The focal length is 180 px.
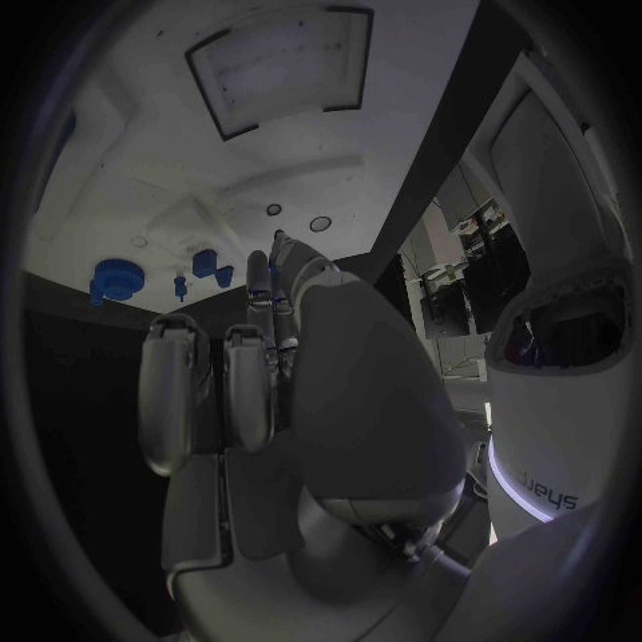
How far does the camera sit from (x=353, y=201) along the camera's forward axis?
0.477ft

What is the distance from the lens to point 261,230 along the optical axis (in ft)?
0.50

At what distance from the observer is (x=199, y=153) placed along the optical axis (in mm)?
74

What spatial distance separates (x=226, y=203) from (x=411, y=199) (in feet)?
0.59

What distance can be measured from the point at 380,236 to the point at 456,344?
124.38 inches

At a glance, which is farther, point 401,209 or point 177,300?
point 177,300

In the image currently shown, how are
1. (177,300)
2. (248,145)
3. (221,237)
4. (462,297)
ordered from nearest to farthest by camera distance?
1. (248,145)
2. (221,237)
3. (177,300)
4. (462,297)

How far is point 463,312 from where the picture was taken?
114.1 centimetres

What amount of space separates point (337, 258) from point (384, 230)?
7.8 cm

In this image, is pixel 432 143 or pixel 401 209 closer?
pixel 432 143

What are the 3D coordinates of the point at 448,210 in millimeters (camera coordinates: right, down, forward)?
(728, -486, 757)

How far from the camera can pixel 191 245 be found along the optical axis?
13.7cm

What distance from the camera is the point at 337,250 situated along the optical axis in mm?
237

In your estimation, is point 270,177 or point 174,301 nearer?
point 270,177

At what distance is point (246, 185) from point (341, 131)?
70mm

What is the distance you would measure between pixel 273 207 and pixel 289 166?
0.03 meters

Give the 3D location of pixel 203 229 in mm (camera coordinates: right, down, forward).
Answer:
(-96, -62, 126)

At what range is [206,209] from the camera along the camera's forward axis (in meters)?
0.11

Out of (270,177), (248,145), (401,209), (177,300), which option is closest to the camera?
(248,145)

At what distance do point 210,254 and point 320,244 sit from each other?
0.12 m

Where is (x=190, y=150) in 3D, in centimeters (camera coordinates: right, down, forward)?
(-7.3, -7.8, 6.9)

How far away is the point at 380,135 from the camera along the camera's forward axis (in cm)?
9.1

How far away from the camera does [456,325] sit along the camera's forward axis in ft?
3.89
